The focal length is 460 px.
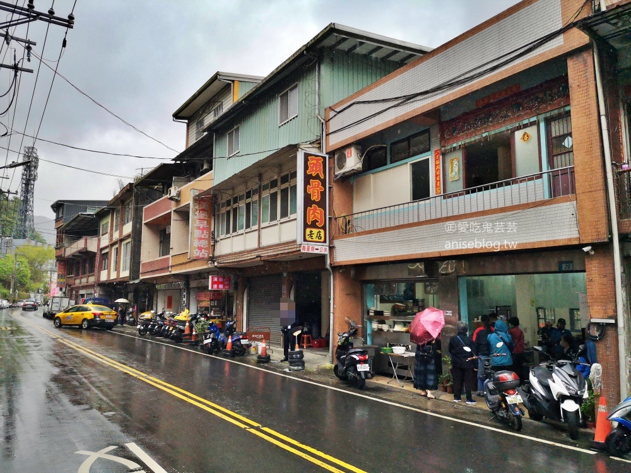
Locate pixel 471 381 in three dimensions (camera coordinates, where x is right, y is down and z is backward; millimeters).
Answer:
(3271, 3033, -9711)

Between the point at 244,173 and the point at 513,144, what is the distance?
11682 millimetres

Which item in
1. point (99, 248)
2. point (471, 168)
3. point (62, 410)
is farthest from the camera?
point (99, 248)

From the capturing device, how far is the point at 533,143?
1044 centimetres

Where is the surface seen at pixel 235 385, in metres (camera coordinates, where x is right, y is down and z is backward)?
(-1.91, 3.56, -11.11)

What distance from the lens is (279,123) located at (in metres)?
18.4

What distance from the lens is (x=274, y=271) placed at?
1980cm

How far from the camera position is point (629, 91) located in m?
9.25

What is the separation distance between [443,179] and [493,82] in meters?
2.85

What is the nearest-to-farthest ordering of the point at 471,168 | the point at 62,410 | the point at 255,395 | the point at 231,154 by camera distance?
the point at 62,410
the point at 255,395
the point at 471,168
the point at 231,154

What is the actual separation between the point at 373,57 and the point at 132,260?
25.2m

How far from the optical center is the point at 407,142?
44.9 feet

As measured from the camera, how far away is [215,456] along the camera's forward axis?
593 cm

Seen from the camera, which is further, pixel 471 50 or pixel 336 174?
pixel 336 174

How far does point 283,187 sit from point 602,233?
12153 millimetres

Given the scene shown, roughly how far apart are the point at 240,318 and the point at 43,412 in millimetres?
14519

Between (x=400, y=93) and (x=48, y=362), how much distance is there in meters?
13.2

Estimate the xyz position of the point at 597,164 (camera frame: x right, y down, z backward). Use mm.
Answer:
(5132, -1305, -8445)

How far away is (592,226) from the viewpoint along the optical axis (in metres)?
8.35

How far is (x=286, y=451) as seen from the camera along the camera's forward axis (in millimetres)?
6199

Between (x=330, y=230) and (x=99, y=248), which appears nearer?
(x=330, y=230)

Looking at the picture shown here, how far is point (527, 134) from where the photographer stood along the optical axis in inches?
415

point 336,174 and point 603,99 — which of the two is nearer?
point 603,99
